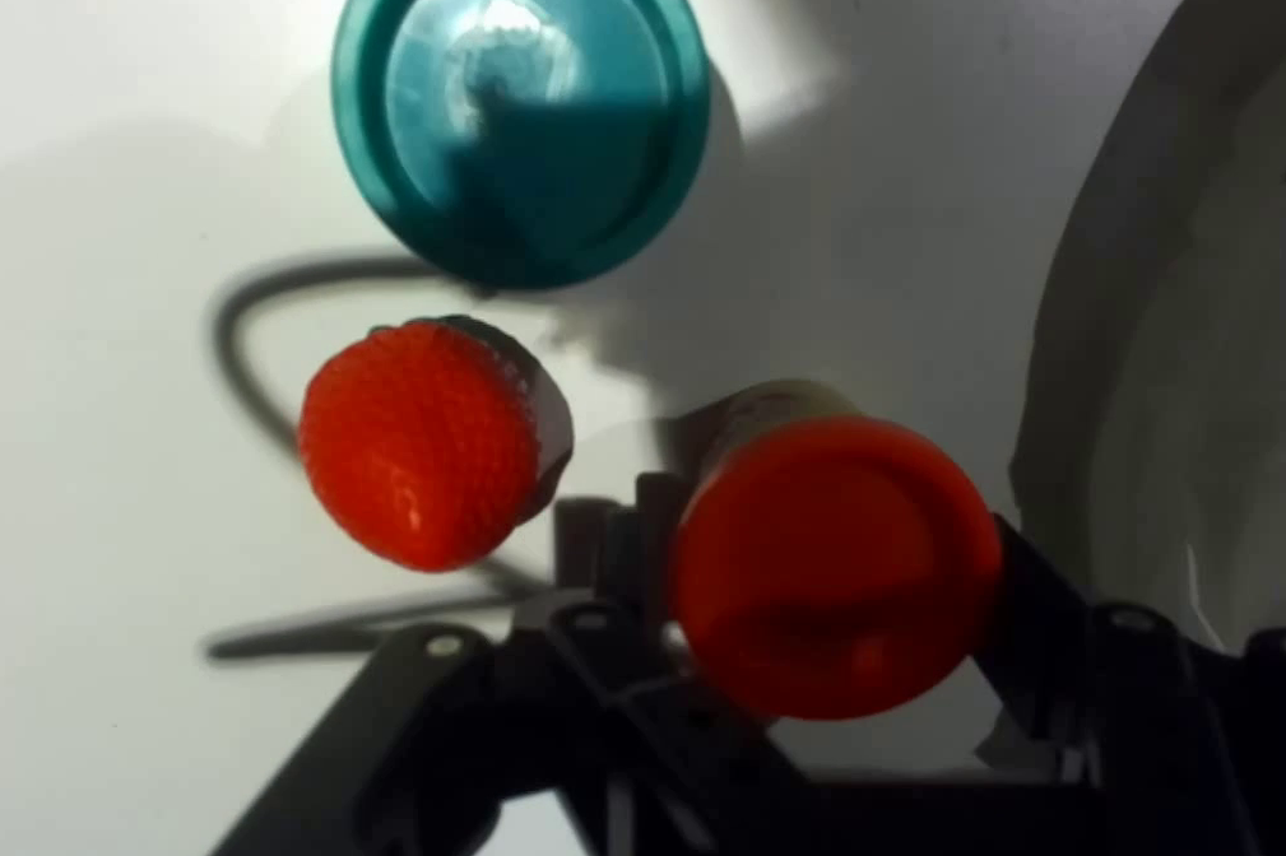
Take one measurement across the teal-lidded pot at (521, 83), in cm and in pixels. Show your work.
Physical size ≈ 5.0 cm
Opposite edges: (338, 131), (706, 131)
Size in pixels = 706 − 338 = 368 px
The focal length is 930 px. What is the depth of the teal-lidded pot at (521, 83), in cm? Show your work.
Distance from the camera = focal length × physical size ÷ size in pixels = 930 × 5.0 ÷ 368 = 12.6 cm
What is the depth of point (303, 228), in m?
0.188
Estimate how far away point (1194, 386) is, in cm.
17.3
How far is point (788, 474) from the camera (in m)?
0.142
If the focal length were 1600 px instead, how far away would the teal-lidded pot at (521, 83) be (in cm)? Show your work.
Distance from the camera = focal length × physical size ÷ size in pixels = 1600 × 5.0 ÷ 368 = 21.7 cm
